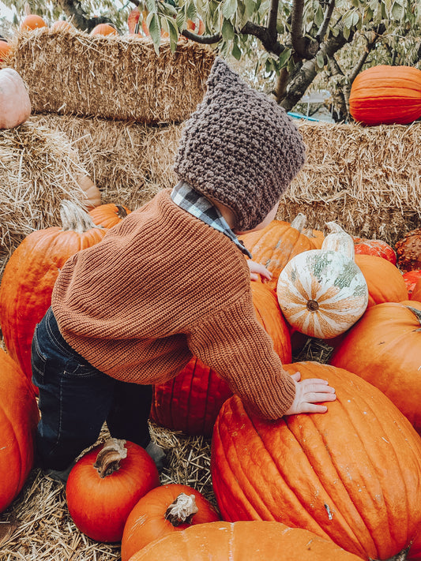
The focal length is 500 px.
- How far into the scene is the rust knit sweater near (168, 305), counting from the camera in m? Just the number.
= 0.738
- Tell me the distance from the viewpoint to the child near (174, 286). Report lengths in m. Just the number.
= 0.733
- Where along the depth axis is the point at (274, 478), counting from the camera in m? Just the number.
= 0.757
- Estimate the distance between the camera and the orange pumpkin near (109, 488). Report lengths in m. Just the number.
= 0.842
- Tell me if the point at (227, 118) is beyond 1.3 m from the camera. (yes/no)
= No.
- How far is the rust knit sweater near (168, 305) to the point at (29, 307) in m? Just the number.
= 0.534
